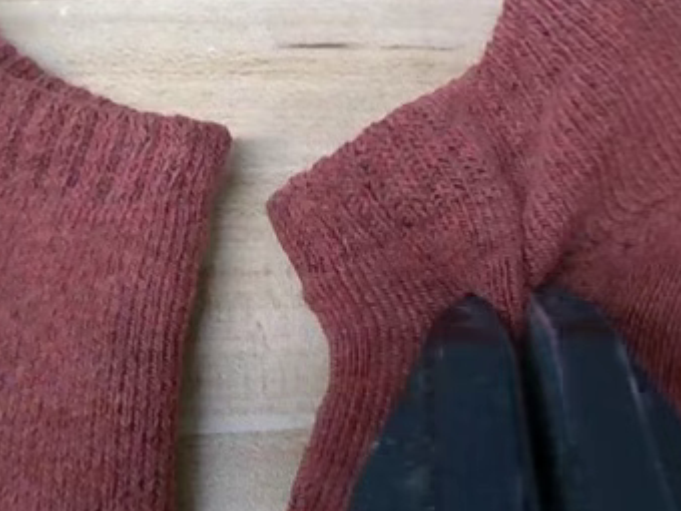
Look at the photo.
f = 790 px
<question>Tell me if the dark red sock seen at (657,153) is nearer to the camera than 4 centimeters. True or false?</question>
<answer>False</answer>
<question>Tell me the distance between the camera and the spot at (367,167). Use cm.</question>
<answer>10.9</answer>
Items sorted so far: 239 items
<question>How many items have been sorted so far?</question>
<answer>So far, 239 items have been sorted.</answer>
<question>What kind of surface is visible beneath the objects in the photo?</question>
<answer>They are lying on a pale, light-coloured surface that looks like wood.</answer>
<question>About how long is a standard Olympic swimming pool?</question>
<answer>A standard Olympic swimming pool is 50 metres long.</answer>
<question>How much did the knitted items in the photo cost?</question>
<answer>I can't tell from the photo how much they cost.</answer>
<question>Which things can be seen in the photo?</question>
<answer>Two reddish knitted socks, dark gripper fingers, a pale wood-look surface</answer>
